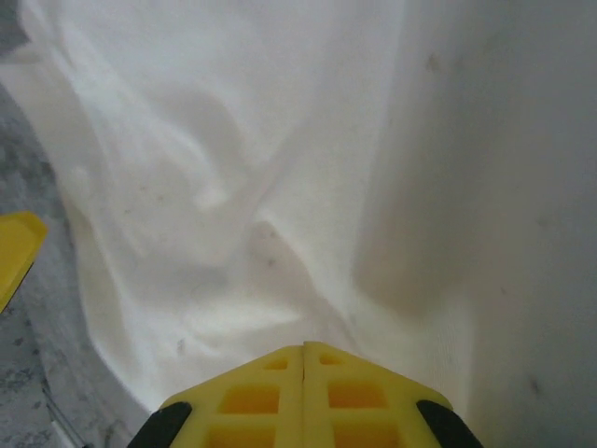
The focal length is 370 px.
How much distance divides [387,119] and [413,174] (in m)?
0.01

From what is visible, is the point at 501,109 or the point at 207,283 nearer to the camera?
the point at 501,109

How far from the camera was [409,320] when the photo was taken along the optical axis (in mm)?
94

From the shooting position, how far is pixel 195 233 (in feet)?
0.46

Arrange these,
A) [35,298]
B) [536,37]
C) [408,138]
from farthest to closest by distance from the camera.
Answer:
[35,298] → [408,138] → [536,37]

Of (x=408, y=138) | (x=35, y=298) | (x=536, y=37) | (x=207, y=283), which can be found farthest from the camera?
(x=35, y=298)

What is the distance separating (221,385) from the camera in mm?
71

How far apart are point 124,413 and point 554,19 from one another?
367 millimetres

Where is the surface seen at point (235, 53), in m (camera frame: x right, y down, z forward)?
(-0.020, -0.053, 0.113)

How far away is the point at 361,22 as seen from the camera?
8.6 cm

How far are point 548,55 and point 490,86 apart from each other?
0.01 metres

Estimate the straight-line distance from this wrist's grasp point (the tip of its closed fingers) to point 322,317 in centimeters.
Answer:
2.0

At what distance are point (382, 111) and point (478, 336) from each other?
0.06m

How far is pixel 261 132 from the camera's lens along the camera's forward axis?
0.11m

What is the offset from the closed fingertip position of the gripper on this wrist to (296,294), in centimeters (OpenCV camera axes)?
(-0.2, -1.3, 2.1)

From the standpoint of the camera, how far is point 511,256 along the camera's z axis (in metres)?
0.07

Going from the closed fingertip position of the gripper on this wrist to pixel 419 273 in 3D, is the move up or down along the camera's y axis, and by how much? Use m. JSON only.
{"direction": "up", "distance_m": 0.023}

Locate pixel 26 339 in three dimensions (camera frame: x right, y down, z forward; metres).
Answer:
(-0.440, 0.185, 0.580)

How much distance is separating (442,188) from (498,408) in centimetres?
5.4

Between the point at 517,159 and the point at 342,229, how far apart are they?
0.04m

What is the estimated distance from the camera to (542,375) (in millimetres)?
75

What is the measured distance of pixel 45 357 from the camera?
0.52m

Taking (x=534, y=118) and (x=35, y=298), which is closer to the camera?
(x=534, y=118)

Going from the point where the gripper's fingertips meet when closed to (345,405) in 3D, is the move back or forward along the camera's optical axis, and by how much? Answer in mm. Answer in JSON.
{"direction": "back", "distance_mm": 20}

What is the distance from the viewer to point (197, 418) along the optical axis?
0.196 ft

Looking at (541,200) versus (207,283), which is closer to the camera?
(541,200)

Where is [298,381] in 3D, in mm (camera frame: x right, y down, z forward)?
(0, 31, 72)
